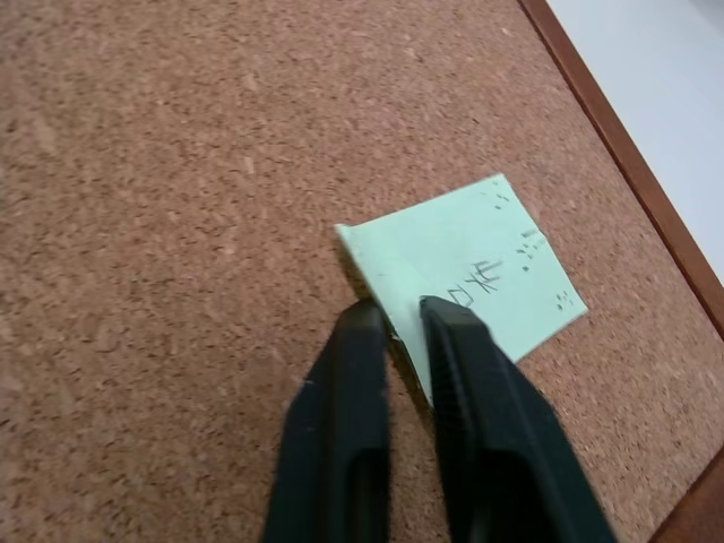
The camera's distance to the note seen at (471, 272) comes out to twelve centimetres.
Pixel (134, 110) has a depth from the camera of ten centimetres.
Relative to the camera, pixel (690, 34) is deeper than pixel (679, 470) by eighteen centimetres.
The picture puts pixel (40, 302) at a depth of eight centimetres.
From the look of it, pixel (177, 136) is ten centimetres from the camera.
The picture puts pixel (636, 91) at a depth of twenty-four centimetres.
The vector from pixel (40, 302) to the note seen at (471, 272) has a length of ten centimetres.
The camera depth at pixel (184, 509) is eight centimetres.
